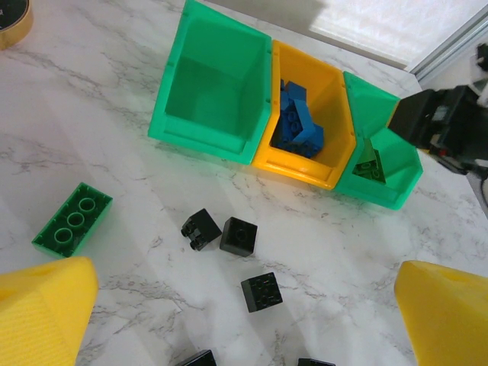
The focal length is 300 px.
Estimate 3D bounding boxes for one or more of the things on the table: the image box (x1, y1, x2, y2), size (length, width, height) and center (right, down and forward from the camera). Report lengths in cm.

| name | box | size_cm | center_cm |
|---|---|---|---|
| black toy brick | [181, 208, 222, 251] | [3.1, 2.5, 3.2] | [-4.6, 5.0, 30.2] |
| black toy brick | [241, 272, 283, 313] | [3.4, 3.0, 2.4] | [1.5, 11.2, 30.4] |

